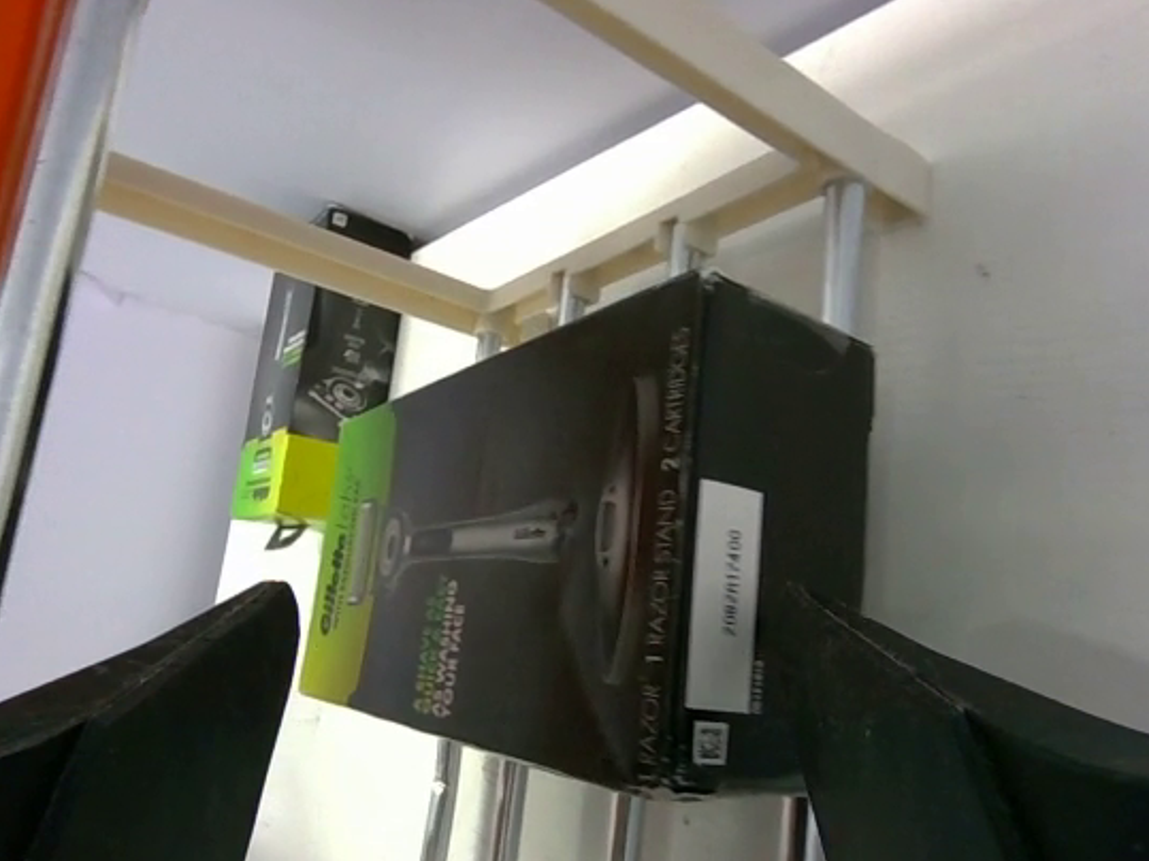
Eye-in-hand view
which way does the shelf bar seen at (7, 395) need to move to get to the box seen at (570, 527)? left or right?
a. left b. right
b. right

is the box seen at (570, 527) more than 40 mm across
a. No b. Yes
b. Yes

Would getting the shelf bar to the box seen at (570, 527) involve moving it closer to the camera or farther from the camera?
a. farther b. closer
a. farther

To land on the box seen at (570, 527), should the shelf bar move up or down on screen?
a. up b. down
b. down

